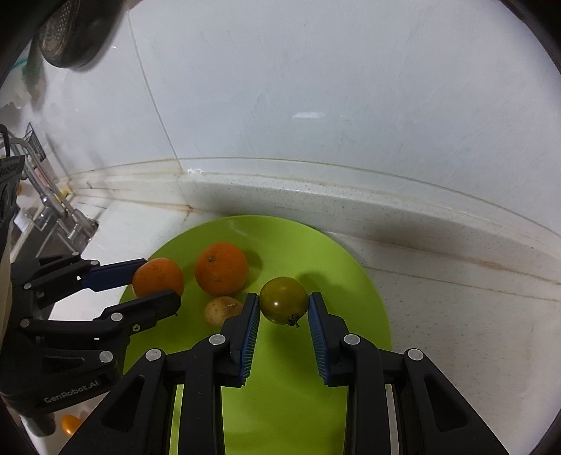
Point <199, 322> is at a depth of 0.151 m.
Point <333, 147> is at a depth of 0.145 m.
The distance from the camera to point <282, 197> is 0.184 m.
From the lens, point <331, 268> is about 0.153 m away.
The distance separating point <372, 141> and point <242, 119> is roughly 0.099 m.
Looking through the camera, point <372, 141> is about 0.130 m away.
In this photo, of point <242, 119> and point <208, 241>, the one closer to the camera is point <242, 119>.
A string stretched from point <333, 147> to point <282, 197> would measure 0.062 m.
